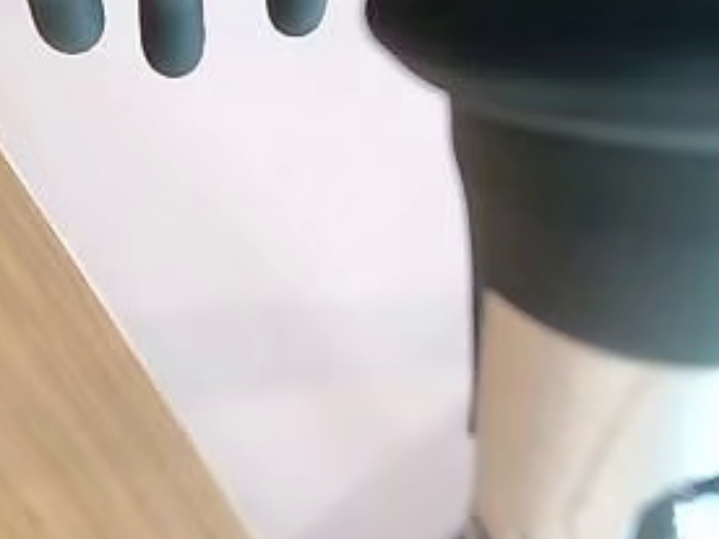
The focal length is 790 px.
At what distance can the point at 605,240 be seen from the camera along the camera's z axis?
60 millimetres

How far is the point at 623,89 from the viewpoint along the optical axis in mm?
52

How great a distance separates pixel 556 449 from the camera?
7.3cm

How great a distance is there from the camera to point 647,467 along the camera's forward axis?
70 mm

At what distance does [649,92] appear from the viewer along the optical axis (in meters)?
0.052

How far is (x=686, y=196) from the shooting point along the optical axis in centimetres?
5.6

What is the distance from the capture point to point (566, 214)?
61mm

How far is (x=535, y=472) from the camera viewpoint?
76 millimetres

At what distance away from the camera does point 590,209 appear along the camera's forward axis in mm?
59
